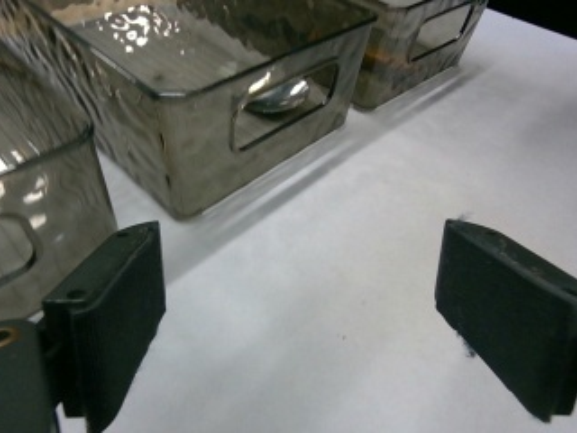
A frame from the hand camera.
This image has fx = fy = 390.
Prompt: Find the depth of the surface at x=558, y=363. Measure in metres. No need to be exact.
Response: 0.07 m

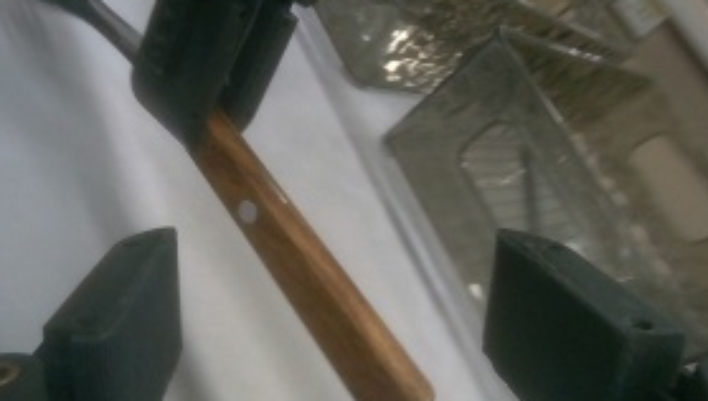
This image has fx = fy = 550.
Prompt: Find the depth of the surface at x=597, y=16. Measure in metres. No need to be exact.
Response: 0.48 m

